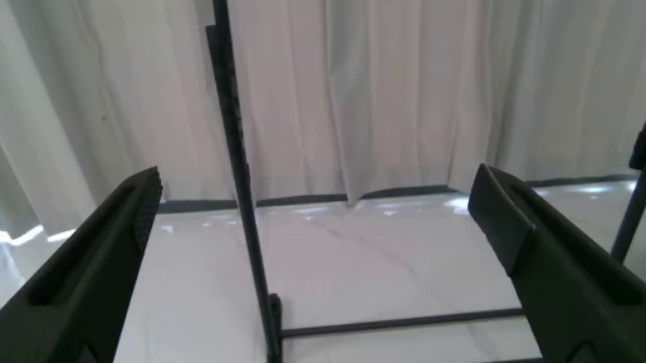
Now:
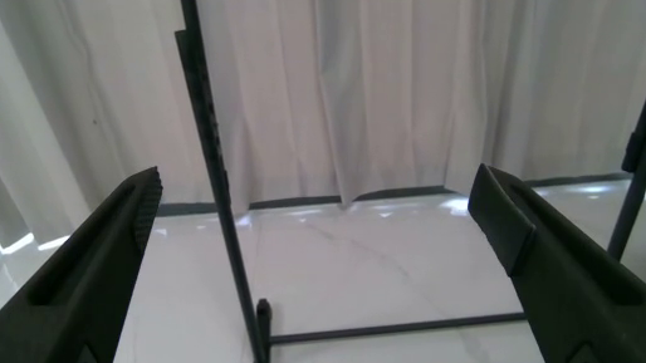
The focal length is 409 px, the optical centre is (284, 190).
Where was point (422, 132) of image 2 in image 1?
[428, 132]
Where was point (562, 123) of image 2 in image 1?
[564, 125]
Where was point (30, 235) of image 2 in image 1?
[40, 227]
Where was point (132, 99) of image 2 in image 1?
[142, 96]
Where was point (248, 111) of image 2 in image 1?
[256, 109]
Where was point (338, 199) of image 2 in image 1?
[344, 197]
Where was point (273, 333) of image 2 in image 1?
[284, 327]
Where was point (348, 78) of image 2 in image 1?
[357, 78]
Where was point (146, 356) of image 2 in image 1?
[158, 349]
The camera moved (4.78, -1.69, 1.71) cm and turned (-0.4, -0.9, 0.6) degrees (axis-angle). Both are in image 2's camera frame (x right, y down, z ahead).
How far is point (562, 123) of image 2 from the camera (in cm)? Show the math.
In image 1: (564, 125)
Lens distortion: small
Corrected for the turn = (564, 125) rotated by (0.4, 0.9, -0.6) degrees = (573, 118)
Disparity in x = 573 - 562 = 11 px
Pixels from centre = 573 - 284 = 289 px
Depth = (focal length × move right - pixels from centre × move ahead) / disparity = (409 × 4.78 - 289 × 1.71) / 11 = (1955.02 - 494.19) / 11 = 1460.83 / 11 = 132.8 cm
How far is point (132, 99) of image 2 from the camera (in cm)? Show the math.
In image 1: (142, 96)
Lens distortion: small
Corrected for the turn = (142, 96) rotated by (0.4, 0.9, -0.6) degrees = (148, 95)
Disparity in x = 148 - 132 = 16 px
Pixels from centre = 148 - 284 = -136 px
Depth = (focal length × move right - pixels from centre × move ahead) / disparity = (409 × 4.78 - (-136) × 1.71) / 16 = (1955.02 - (-232.56)) / 16 = 2187.58 / 16 = 136.7 cm
